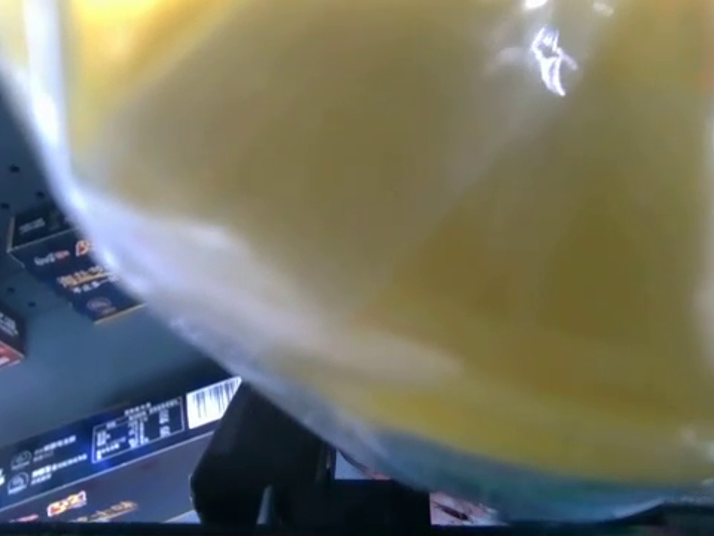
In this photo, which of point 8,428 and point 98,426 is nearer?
point 98,426

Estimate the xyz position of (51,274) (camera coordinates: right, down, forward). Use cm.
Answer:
(-22.1, 0.5, 37.5)

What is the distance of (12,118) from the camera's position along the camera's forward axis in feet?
1.071

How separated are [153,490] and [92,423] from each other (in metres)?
0.051

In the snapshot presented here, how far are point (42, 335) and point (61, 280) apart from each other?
8.3cm

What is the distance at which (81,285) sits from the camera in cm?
39.4

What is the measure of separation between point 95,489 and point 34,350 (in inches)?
8.71

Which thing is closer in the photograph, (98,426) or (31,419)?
(98,426)

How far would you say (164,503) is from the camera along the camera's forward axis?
293mm

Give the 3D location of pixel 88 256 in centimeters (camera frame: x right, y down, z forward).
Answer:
(-19.4, -0.8, 37.5)

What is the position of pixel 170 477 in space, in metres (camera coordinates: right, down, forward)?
(-0.099, 0.112, 0.270)

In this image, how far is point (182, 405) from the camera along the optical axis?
0.846 ft

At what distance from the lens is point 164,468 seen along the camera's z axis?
260 millimetres

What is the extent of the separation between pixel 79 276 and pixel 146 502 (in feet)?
0.606

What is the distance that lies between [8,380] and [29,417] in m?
0.042

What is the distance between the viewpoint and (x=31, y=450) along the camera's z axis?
0.846 ft

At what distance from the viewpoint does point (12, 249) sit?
353 millimetres

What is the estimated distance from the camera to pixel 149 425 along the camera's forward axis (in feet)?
0.837

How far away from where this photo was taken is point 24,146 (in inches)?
13.45

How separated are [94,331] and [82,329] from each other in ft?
0.037
